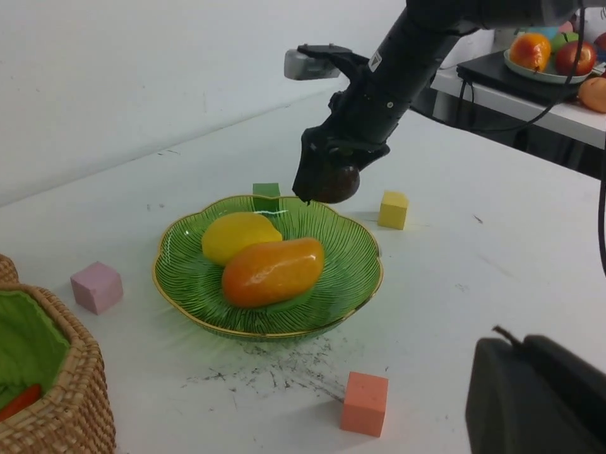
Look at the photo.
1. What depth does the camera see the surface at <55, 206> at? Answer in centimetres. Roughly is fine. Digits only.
70
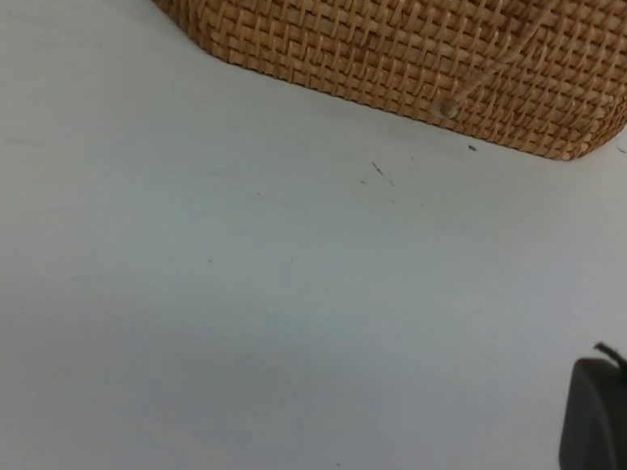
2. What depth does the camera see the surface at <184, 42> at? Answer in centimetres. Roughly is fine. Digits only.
32
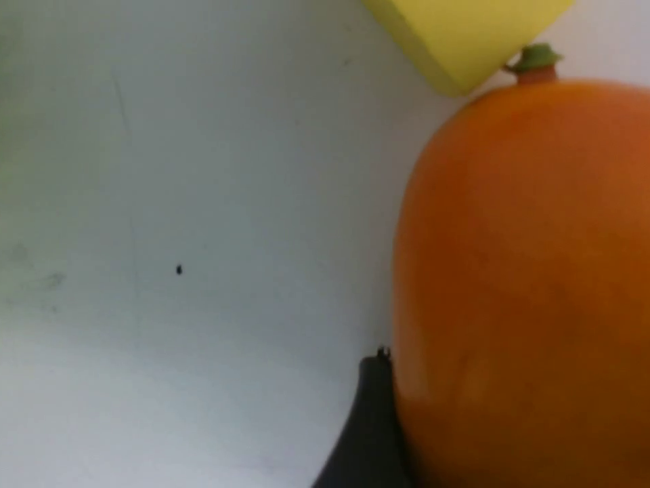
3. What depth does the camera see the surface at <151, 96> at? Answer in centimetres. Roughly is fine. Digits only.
12
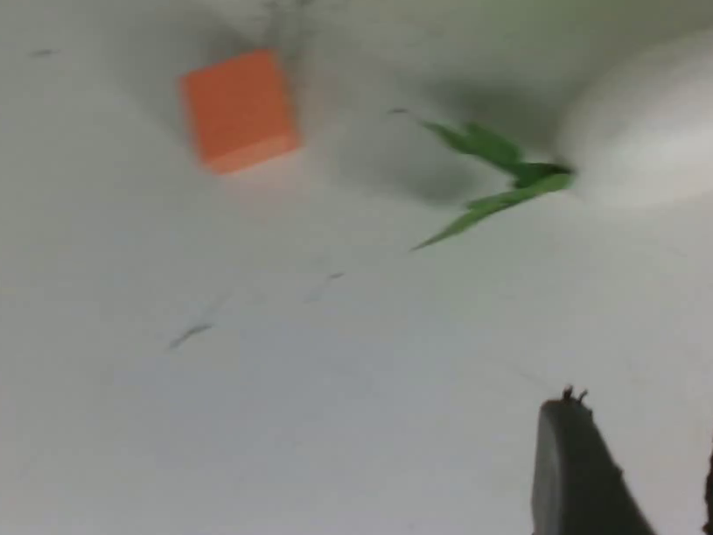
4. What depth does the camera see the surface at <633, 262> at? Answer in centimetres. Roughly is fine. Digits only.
32
